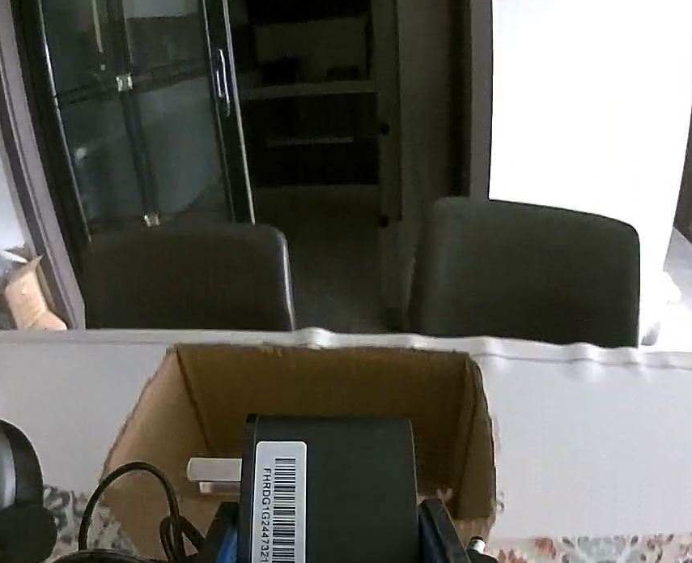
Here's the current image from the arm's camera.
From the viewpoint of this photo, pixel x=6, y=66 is 130.3 centimeters away.
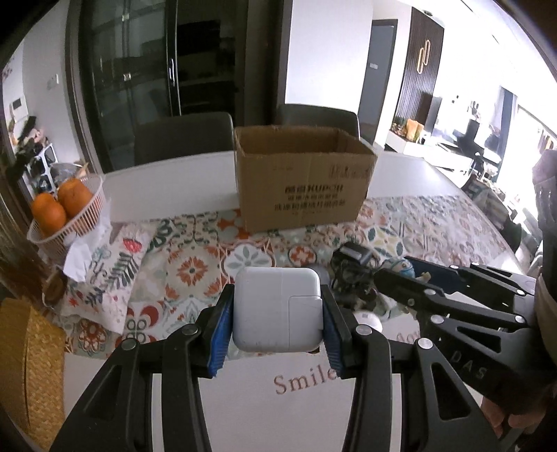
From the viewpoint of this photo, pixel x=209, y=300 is 29.2 centimeters away.
